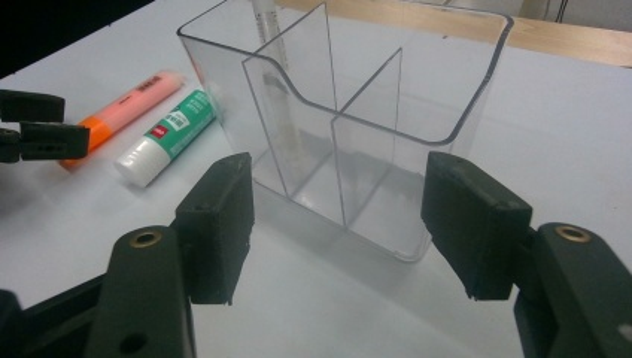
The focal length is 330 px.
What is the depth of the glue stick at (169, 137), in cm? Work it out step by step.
Physical span ≈ 2.4 cm
Endpoints: (156, 124), (181, 149)
Span in the image = √((181 − 156)² + (149 − 124)²) = 35 px
Depth = focal length × physical span / span in the image = 330 × 2.4 / 35 = 22.6 cm
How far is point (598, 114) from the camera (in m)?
0.219
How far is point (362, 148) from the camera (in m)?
0.122
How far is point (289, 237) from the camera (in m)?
0.187
